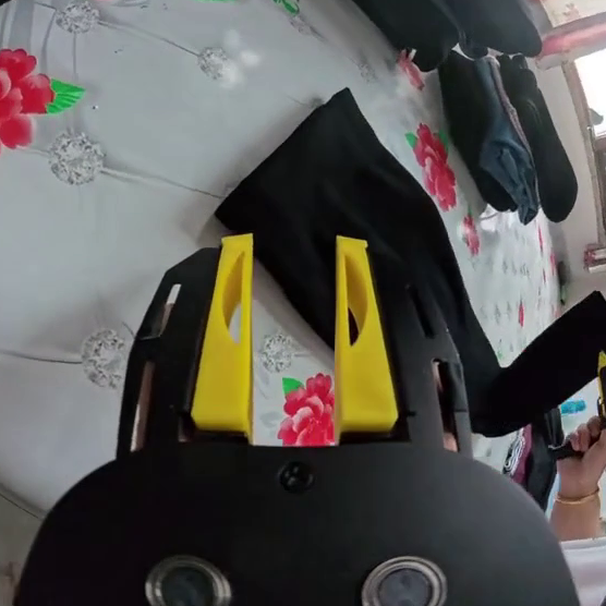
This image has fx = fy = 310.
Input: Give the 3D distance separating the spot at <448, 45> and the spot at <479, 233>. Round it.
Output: ~13 inches
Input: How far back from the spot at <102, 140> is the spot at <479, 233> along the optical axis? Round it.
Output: ~15 inches
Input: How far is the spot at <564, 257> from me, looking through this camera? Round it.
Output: ~65 inches
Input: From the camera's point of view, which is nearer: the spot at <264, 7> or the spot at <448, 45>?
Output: the spot at <264, 7>
